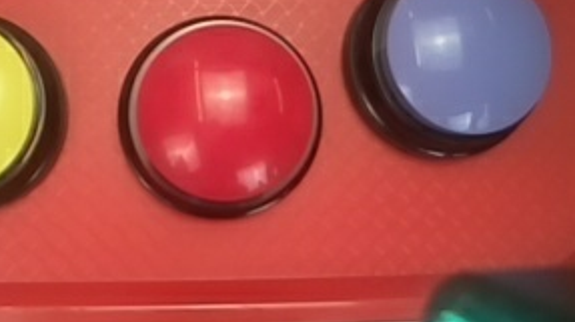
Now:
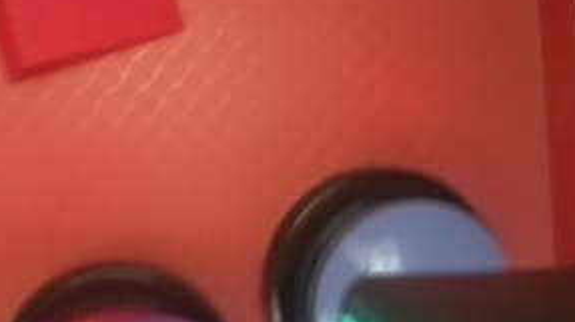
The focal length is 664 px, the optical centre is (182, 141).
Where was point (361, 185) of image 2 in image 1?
out of view
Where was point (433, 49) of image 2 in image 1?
out of view
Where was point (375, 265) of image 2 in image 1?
[435, 11]
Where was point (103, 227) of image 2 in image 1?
out of view
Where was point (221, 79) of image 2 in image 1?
out of view
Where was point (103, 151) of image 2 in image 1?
out of view
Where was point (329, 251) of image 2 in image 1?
out of view
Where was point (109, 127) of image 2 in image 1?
out of view
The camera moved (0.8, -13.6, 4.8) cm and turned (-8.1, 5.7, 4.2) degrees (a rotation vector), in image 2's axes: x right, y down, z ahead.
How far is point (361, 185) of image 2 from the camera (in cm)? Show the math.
In image 1: out of view, so can't triangulate
Depth ≈ 22.9 cm
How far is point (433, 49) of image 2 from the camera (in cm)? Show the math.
In image 1: out of view, so can't triangulate
Depth ≈ 24.8 cm
